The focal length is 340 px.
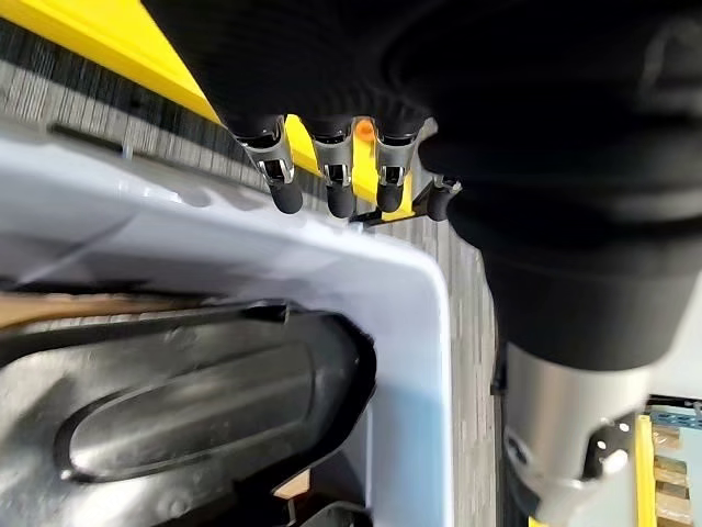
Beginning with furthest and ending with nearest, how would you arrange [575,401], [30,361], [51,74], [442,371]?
[51,74], [442,371], [30,361], [575,401]

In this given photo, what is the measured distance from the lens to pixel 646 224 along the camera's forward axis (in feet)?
0.15

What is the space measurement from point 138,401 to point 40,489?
0.05 m

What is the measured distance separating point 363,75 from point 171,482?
23.6 cm

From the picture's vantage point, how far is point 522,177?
0.05m

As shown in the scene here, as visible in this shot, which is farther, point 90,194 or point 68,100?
point 68,100

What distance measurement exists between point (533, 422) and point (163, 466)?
21.2 centimetres

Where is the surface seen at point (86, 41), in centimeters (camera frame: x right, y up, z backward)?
(-24.8, 22.0, -30.8)

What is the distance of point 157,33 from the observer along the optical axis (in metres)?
0.35

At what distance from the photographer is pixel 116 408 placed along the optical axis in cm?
18.3

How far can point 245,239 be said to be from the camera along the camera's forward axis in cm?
18.0

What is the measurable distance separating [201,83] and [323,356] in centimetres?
23.2

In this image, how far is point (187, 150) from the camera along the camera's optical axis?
19.74 inches

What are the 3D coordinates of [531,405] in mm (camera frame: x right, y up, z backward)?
(34, -24, -68)

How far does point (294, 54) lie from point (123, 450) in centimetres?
21.3

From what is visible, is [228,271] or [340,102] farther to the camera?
[228,271]

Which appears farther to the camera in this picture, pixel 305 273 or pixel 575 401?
pixel 305 273

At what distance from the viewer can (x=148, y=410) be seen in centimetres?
19.4

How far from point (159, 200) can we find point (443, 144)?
126 millimetres

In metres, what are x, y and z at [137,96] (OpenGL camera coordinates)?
(-0.296, 0.250, -0.460)

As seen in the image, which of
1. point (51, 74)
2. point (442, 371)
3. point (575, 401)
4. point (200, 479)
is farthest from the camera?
point (51, 74)

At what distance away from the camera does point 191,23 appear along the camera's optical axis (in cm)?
6.1

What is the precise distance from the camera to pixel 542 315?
0.192 feet
